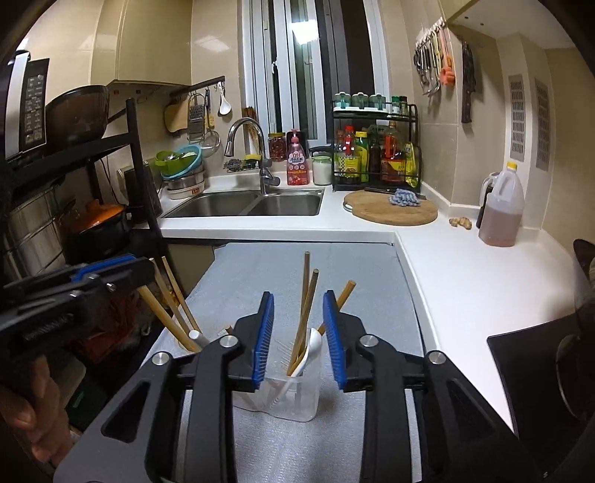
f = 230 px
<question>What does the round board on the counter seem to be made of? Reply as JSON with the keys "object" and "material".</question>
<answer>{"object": "round board", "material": "wood"}</answer>
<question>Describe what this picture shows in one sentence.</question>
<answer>A gripper with blue-padded jaws is held in front of a clear plastic container of sticks and a white utensil on a grey surface, in a kitchen with a sink, white counters and racks of bottles and cookware.</answer>
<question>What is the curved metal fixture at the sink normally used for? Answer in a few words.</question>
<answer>Running water into the sink</answer>
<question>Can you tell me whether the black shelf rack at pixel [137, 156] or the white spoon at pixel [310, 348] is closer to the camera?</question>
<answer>The white spoon</answer>
